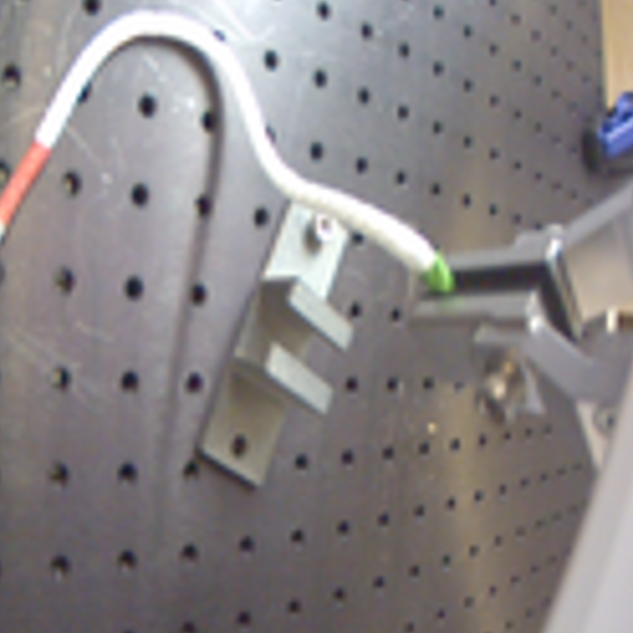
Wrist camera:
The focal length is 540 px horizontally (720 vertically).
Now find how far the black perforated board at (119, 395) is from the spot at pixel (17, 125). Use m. Straight line: 0.078 m.
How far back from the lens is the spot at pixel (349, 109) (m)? Its depth is about 0.235 m.
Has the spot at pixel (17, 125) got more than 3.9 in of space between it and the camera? Yes
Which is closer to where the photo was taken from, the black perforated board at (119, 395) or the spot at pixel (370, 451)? Pretty sure it's the black perforated board at (119, 395).
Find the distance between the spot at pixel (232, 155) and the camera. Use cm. Looks like 20.2 cm.
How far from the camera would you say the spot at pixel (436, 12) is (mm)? Close to 274 mm.
